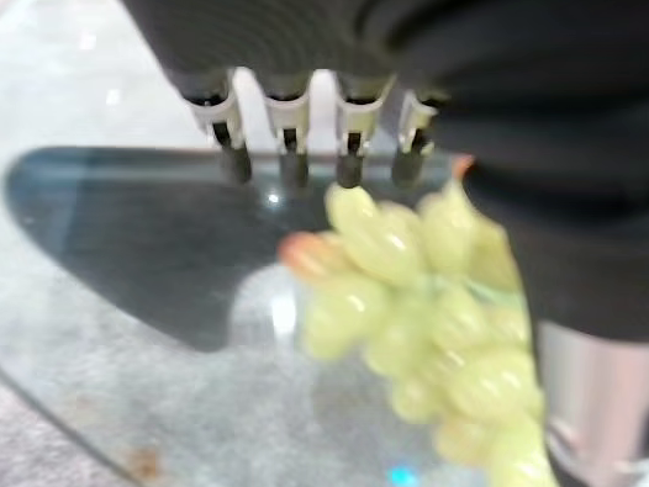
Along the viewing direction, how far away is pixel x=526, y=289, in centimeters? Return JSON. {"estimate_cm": 6.3}
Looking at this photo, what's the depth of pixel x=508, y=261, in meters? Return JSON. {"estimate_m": 0.145}
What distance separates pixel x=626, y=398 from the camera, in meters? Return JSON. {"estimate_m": 0.066}
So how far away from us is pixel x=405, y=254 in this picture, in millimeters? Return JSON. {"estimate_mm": 144}
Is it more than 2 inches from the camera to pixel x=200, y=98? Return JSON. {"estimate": true}
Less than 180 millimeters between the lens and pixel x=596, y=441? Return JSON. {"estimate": true}
